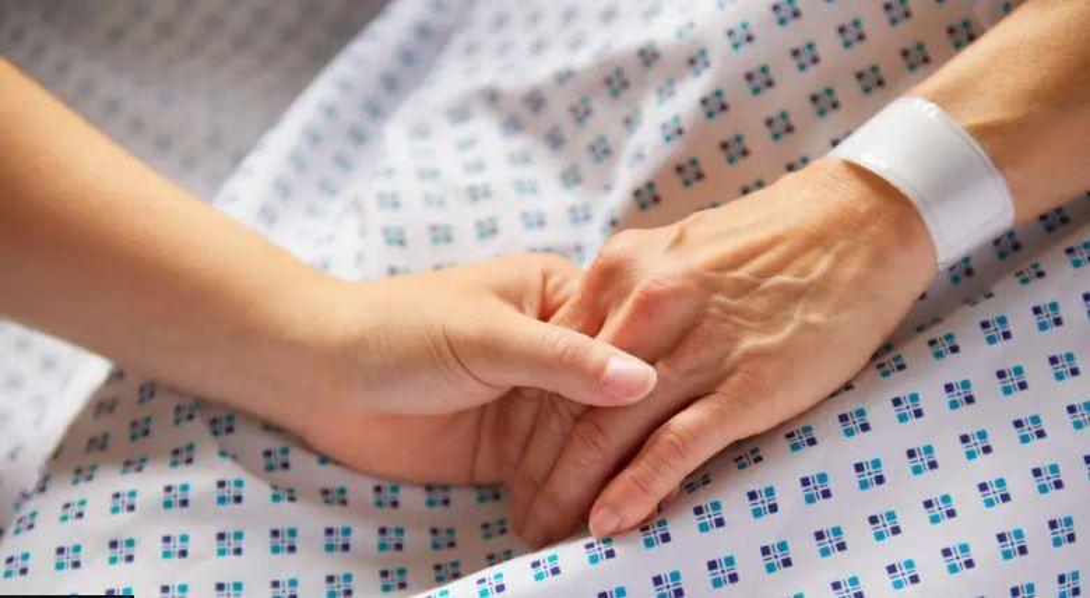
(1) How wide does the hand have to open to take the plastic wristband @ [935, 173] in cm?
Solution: Looks like 2.9 cm.
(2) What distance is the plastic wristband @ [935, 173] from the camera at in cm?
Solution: It's 54.9 cm away.
